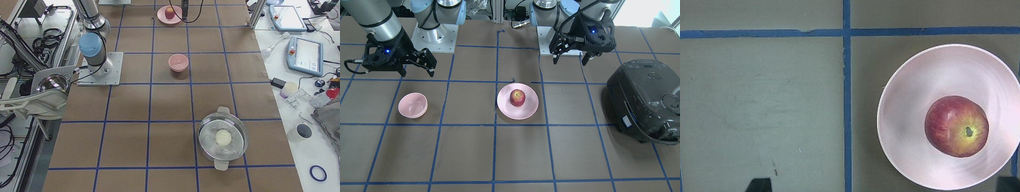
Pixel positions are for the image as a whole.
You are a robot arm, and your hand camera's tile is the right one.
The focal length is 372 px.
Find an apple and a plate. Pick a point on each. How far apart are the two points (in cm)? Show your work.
Apple: pixel (958, 127), depth ≈ 43.8 cm
Plate: pixel (905, 137), depth ≈ 50.8 cm
Offset in the image plane ≈ 5.7 cm
Depth offset = 50.8 − 43.8 = 7.0 cm
Straight-line distance = √(offset in the image plane² + depth offset²) = √(5.7² + 7.0²) = 9.0 cm
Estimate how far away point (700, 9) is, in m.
0.48
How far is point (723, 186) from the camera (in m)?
0.52
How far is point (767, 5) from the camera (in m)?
0.48
